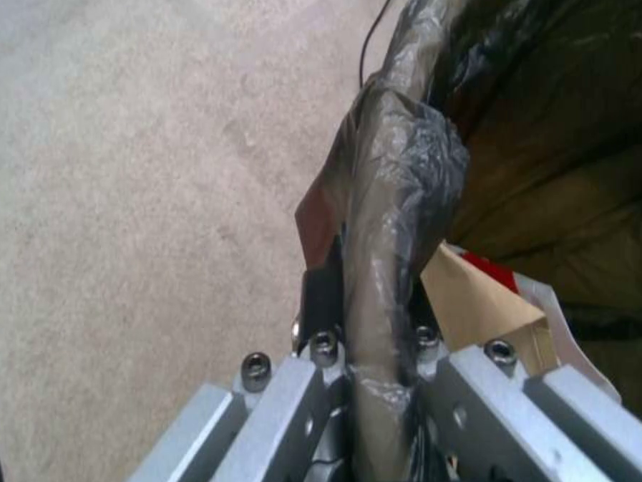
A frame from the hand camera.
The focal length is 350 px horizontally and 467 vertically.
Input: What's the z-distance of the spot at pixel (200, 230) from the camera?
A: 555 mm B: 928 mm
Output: A
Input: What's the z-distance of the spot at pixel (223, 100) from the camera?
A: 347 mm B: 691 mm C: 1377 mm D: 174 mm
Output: B
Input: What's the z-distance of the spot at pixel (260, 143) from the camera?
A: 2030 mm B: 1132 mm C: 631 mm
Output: C
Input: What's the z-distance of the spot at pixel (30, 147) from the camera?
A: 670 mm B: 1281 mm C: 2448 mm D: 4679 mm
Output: A
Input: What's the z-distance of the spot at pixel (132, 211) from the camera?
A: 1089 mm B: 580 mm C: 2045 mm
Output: B
